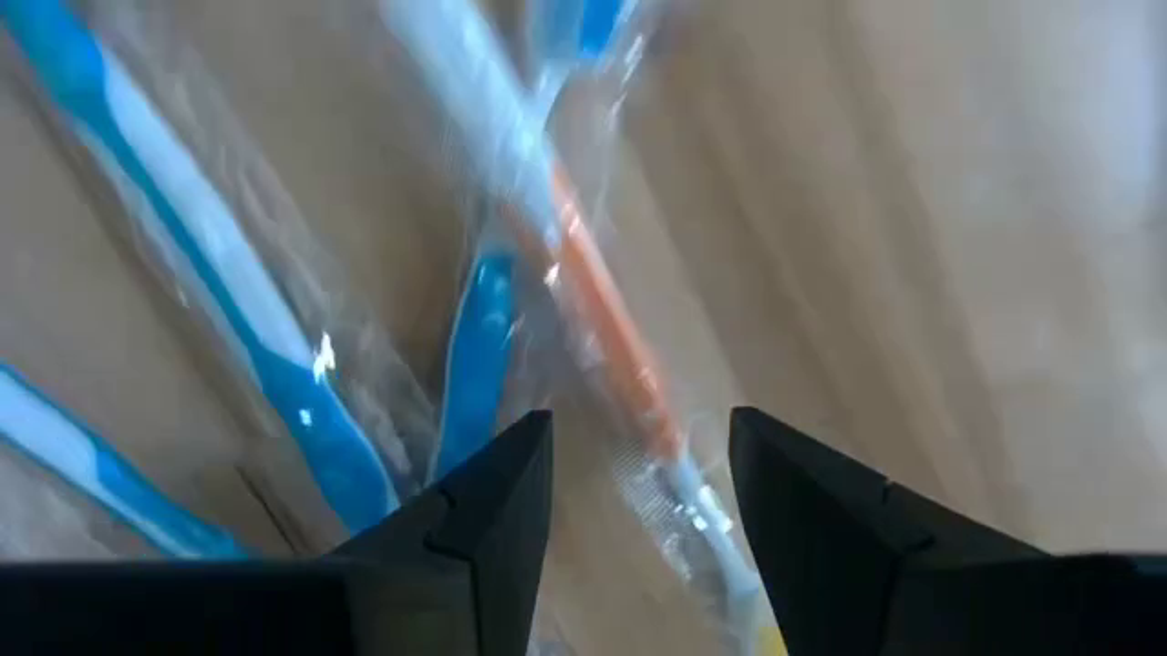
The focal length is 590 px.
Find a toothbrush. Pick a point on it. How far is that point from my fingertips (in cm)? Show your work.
Where the fingertips would meet: pixel (653, 428), depth ≈ 10.9 cm
Toothbrush: pixel (123, 130), depth ≈ 10.2 cm
Forward = object depth - fingertip depth = 10.2 - 10.9 = -0.7 cm
Right of the fingertips ≈ -9.3 cm
Down from the fingertips ≈ -5.3 cm
Distance = √(forward² + right² + down²) = √((-0.7)² + (-9.3)² + (-5.3)²) = 10.7 cm
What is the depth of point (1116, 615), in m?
0.036
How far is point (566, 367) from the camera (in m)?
0.118
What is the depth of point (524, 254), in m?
0.115
